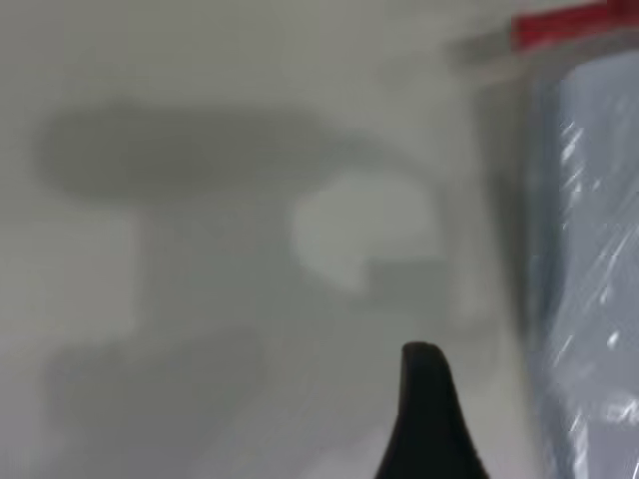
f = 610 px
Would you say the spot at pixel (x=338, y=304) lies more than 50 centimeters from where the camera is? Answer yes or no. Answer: No
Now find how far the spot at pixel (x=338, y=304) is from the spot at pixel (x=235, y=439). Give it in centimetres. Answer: It's about 5.4 centimeters.
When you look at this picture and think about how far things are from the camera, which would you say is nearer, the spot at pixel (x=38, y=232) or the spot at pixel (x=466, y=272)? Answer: The spot at pixel (x=38, y=232).
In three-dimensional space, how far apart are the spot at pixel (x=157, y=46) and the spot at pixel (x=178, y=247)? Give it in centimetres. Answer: About 6.0 centimeters apart.
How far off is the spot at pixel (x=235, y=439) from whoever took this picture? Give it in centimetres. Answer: 19.5 centimeters or so.
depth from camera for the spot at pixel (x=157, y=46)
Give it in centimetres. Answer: I'd estimate 18.2 centimeters.
